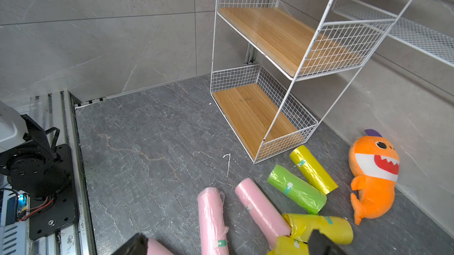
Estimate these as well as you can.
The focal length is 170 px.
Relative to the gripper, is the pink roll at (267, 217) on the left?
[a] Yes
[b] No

b

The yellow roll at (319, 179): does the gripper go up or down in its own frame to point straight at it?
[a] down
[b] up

a

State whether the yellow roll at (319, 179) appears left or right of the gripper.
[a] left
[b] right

b

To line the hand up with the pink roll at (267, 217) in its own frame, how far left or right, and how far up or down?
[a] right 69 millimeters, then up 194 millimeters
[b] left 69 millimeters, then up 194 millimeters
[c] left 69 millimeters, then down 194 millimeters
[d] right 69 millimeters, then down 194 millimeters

d

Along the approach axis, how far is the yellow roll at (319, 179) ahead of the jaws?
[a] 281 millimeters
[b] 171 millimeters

a

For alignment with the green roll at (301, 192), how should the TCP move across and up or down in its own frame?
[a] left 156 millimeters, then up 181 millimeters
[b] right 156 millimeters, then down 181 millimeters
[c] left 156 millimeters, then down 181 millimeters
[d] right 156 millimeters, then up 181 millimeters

b

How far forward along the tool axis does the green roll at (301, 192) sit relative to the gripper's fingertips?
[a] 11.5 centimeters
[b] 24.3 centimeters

b

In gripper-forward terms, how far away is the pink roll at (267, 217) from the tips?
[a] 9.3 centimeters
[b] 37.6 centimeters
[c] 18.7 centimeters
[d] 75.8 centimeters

c

